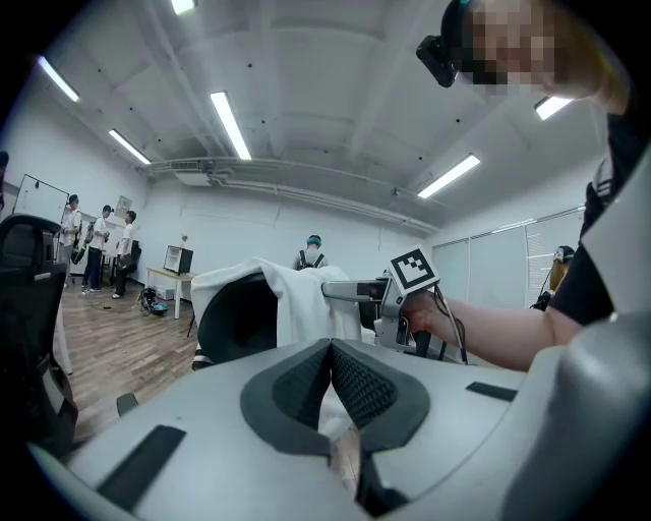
Input: Compute the depth of the draped garment located at x=295, y=301 in camera coordinates.
A. 0.50 m
B. 0.20 m
C. 0.32 m
Output: B.
Input: Estimate the camera's range to the surface at x=219, y=143.
A. 1.23 m
B. 0.63 m
C. 2.38 m
D. 4.60 m
Output: C.
Input: How far is the surface at x=328, y=214 from where the picture was taken?
A. 12.24 m
B. 22.51 m
C. 3.62 m
D. 6.66 m
Output: C.
Input: Tell me the distance from the viewpoint to the surface at x=208, y=257.
A. 3.08 m
B. 6.24 m
Output: A.
